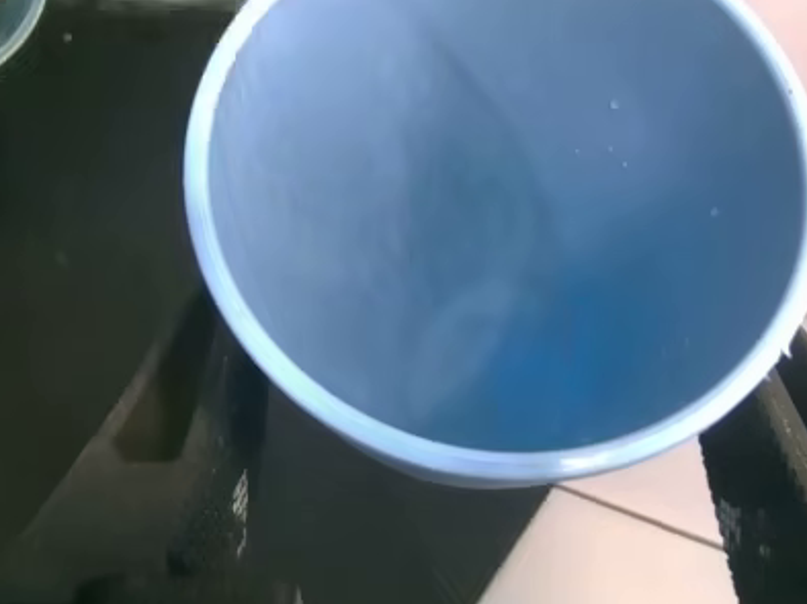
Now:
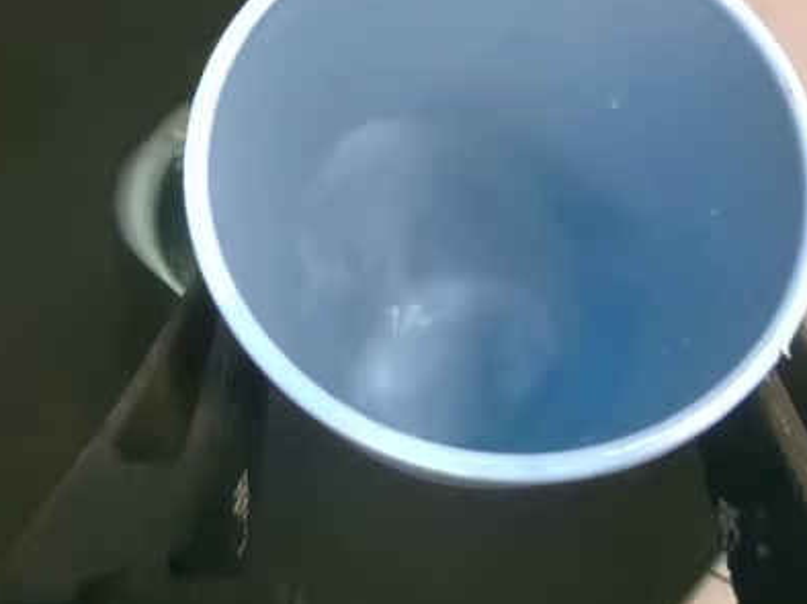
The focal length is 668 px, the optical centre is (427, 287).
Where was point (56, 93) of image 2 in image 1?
out of view
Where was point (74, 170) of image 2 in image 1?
out of view
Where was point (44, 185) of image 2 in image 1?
out of view
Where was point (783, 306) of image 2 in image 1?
on the gripper
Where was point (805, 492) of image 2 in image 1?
on the gripper
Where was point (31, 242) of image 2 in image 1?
out of view
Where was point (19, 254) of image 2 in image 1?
out of view
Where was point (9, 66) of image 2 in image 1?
out of view
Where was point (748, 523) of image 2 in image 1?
on the gripper
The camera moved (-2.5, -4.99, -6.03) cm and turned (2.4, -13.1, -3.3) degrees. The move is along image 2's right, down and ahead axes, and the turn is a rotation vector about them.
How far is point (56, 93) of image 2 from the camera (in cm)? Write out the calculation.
Match in image 1: out of view, so can't triangulate
Estimated depth ≈ 26.4 cm
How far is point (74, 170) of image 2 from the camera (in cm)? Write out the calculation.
Match in image 1: out of view, so can't triangulate
Estimated depth ≈ 27.0 cm
